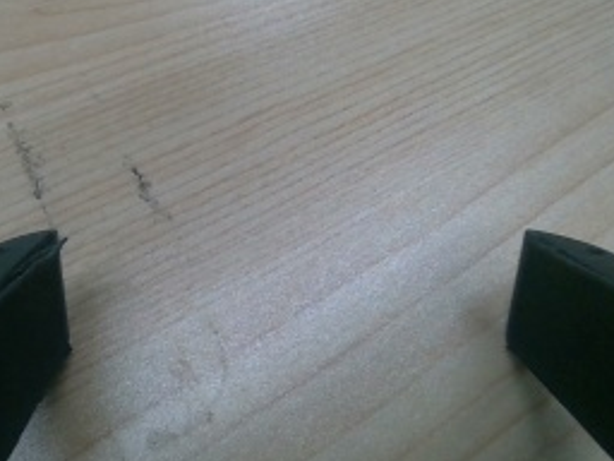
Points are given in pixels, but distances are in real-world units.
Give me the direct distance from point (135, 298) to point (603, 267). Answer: roughly 3.1 inches
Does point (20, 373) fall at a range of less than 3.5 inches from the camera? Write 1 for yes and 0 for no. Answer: 1
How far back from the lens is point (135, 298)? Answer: 4.0 inches, roughly.
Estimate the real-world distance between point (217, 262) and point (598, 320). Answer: About 2.6 inches, straight-line.
